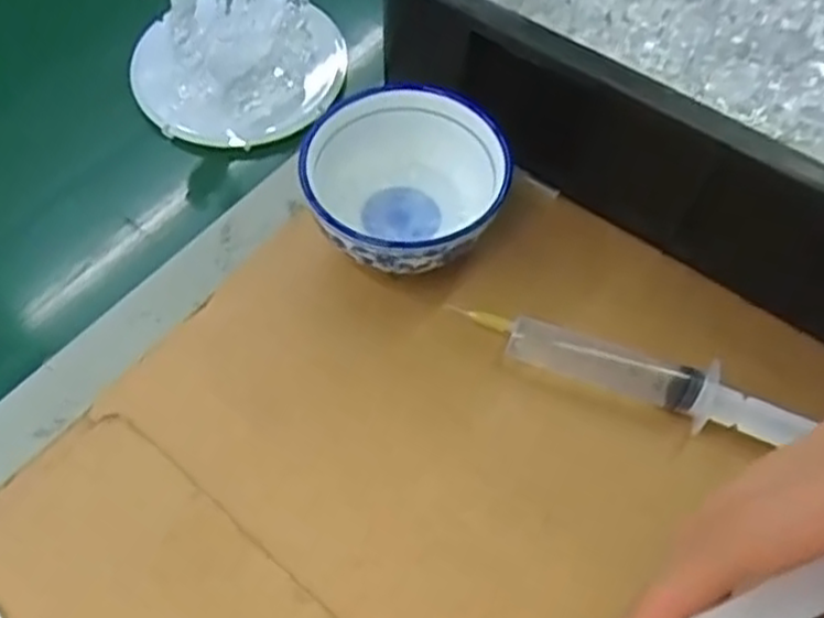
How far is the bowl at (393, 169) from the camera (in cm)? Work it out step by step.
Endpoints: (297, 177), (512, 177)
True size ≈ 10.8 cm
Size in pixels = 512 - 297 = 215 px
Focal length ≈ 780 px
Depth = focal length · true size / size in pixels = 780 · 10.8 / 215 = 39.2 cm
